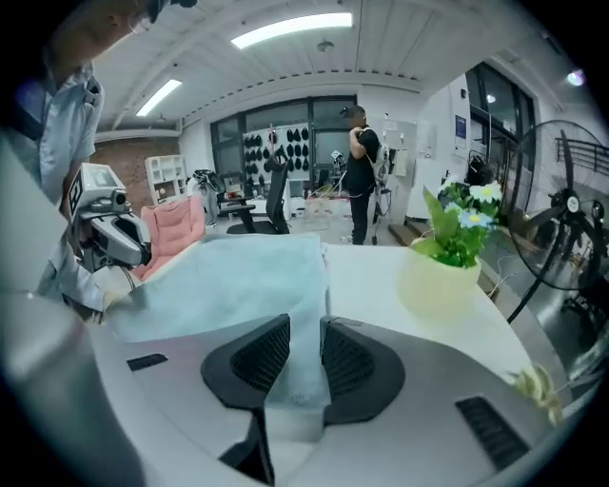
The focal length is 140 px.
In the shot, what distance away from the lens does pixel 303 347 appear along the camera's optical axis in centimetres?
13.9

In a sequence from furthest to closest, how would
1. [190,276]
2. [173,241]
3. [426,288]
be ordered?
[173,241]
[190,276]
[426,288]

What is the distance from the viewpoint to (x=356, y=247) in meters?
0.322

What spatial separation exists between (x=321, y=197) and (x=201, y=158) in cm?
316.5

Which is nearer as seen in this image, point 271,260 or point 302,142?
point 271,260

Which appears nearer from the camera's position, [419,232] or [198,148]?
[419,232]

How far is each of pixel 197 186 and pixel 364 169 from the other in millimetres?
2826

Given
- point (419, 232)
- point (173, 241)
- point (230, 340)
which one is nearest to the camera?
point (230, 340)

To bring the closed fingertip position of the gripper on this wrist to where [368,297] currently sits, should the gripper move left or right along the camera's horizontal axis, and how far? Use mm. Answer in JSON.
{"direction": "right", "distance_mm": 100}

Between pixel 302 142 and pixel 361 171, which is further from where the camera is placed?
pixel 302 142

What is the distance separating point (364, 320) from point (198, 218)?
1341mm

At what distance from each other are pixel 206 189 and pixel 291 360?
3.065 m

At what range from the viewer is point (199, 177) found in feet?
7.046

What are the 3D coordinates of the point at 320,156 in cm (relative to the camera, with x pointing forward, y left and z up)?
(269.9, -30.8, 187.0)

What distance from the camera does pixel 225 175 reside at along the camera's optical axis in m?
3.144

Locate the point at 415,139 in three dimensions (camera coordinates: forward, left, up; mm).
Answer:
(1589, -1702, 1657)

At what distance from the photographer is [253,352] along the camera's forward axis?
0.066 m

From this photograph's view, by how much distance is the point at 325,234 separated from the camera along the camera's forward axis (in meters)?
2.234

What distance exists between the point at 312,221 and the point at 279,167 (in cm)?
172.4

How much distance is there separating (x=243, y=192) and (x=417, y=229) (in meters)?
3.728

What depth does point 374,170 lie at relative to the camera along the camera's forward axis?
4.129ft

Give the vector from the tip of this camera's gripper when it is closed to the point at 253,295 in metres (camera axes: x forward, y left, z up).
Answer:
(0.078, 0.064, -0.014)

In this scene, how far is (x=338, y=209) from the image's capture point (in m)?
2.482

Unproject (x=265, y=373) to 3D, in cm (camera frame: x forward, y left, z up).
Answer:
(7.3, 2.6, -8.2)

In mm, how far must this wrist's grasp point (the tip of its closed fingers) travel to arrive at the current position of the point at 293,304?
67

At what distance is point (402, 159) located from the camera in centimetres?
169.5

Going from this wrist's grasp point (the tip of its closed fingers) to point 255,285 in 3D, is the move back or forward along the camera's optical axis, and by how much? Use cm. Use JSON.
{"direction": "forward", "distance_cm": 9.3}
